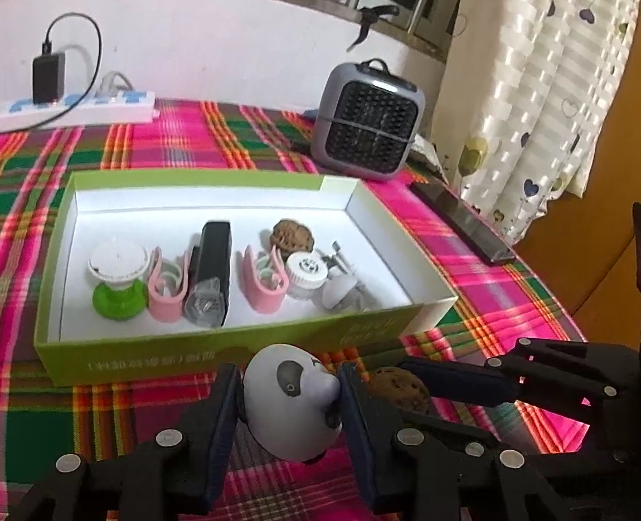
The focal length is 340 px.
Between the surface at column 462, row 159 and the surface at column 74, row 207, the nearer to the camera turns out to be the surface at column 74, row 207.
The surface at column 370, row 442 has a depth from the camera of 8 centimetres.
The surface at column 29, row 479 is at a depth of 8 centimetres.
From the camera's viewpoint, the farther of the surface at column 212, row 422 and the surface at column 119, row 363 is the surface at column 119, row 363.
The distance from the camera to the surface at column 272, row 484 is 13 centimetres.
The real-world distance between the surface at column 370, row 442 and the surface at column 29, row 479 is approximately 14 centimetres.
